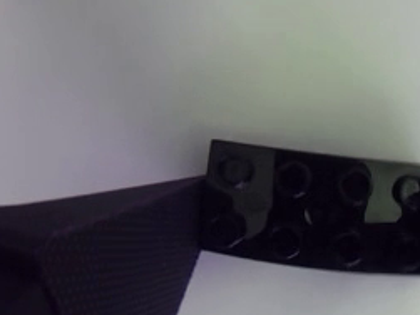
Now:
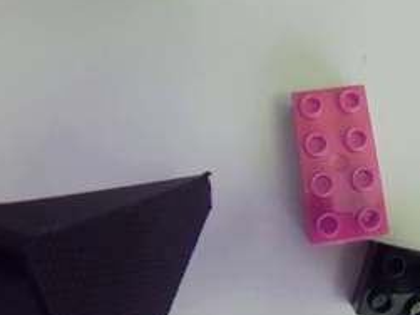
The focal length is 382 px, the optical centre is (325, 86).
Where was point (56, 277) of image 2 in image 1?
on the gripper
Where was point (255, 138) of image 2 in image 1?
out of view
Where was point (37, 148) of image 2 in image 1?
out of view
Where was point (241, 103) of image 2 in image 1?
out of view
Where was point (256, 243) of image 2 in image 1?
out of view
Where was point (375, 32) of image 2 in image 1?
out of view
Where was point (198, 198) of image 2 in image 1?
on the gripper
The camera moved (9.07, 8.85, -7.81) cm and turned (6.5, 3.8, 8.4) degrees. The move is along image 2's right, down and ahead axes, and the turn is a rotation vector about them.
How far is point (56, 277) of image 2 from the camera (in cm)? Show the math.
Same point in image 1: it moves with the camera, so can't triangulate
Estimated depth ≈ 4.4 cm
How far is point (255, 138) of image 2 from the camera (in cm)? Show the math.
Same point in image 1: out of view, so can't triangulate
Estimated depth ≈ 16.8 cm
